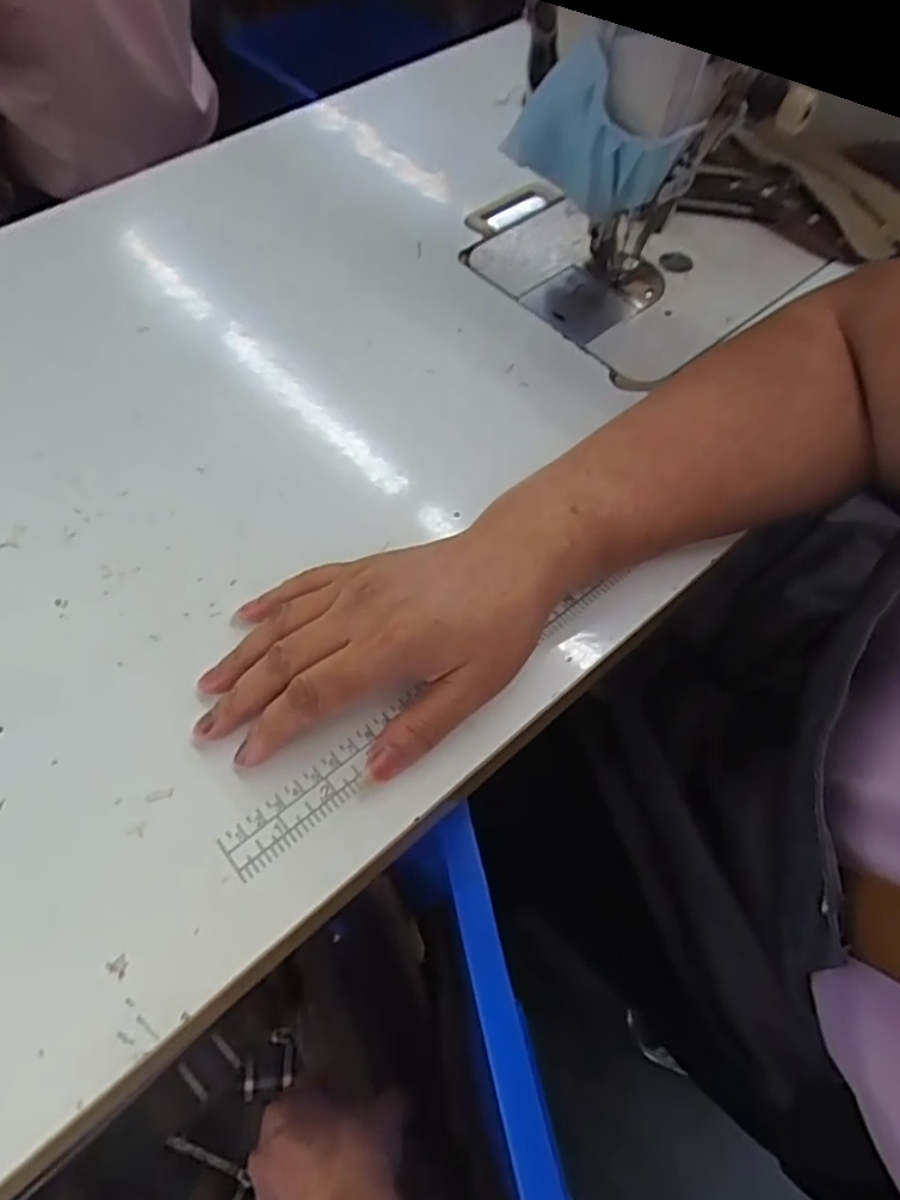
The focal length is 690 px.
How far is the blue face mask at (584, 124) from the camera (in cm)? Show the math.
Edges: (535, 89), (662, 185)
Actual size ≈ 9.0 cm
Size in the image = √((662 − 535)² + (185 − 89)²) = 159 px
Depth = focal length × actual size ÷ size in the image = 690 × 9.0 ÷ 159 = 39.1 cm
